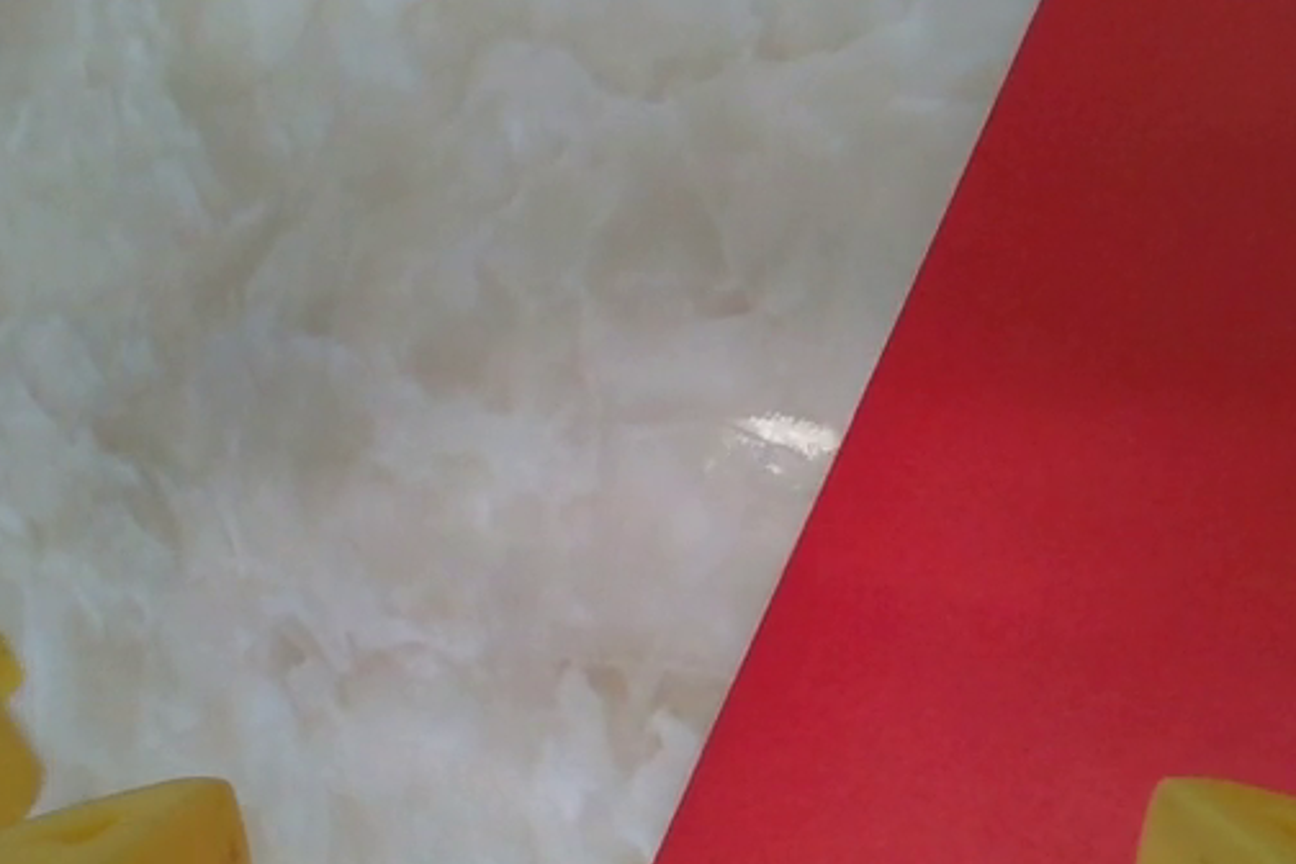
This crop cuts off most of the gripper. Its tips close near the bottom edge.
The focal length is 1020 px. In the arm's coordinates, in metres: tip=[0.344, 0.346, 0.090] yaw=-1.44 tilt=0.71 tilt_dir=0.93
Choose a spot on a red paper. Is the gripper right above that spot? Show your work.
Red paper: pixel (1166, 510)
Spot straight below the gripper: (951, 676)
Gap right in the image ~ 0.032 m
Gap up in the image ~ 0.027 m
Image right, in the arm's axes = (cos(yaw), sin(yaw)) = (cos(-1.44), sin(-1.44)) = (0.130, -0.991)
Image up, in the arm's axes = (-sin(yaw), cos(yaw)) = (0.991, 0.130)
Move = gap right * image right + gap up * image up = 0.032 * (0.130, -0.991) + 0.027 * (0.991, 0.130) = (0.031, -0.028) m
New position = tip + move = (0.344, 0.346) + (0.031, -0.028) = (0.375, 0.318) m
Distance to move = sqrt(0.031**2 + (-0.028)**2) = 0.042 m
Lined up (within 0.02 m)? 0.042 >= 0.02, so no
